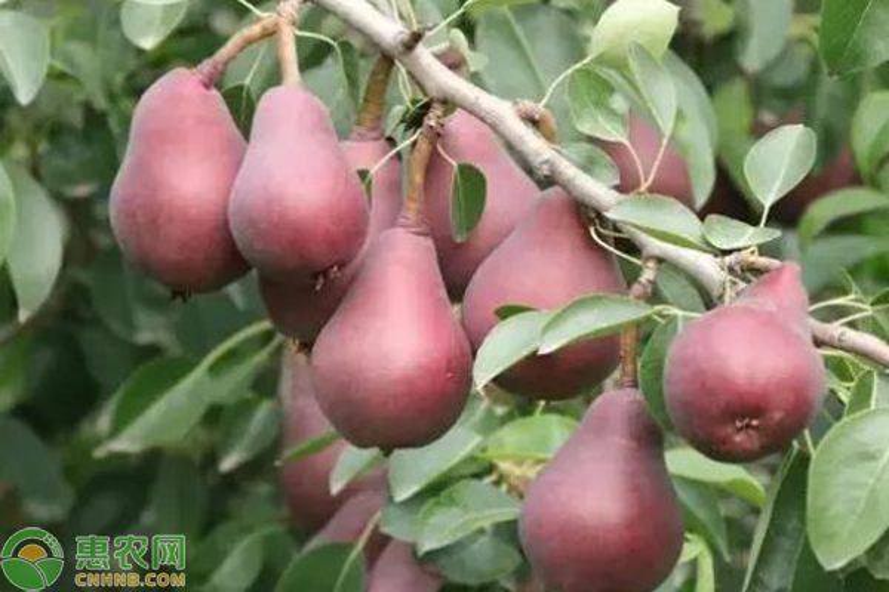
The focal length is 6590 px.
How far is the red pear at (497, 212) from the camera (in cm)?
275.0
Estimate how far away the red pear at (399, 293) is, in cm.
266.8
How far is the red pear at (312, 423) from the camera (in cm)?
319.4
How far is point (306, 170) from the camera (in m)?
2.65
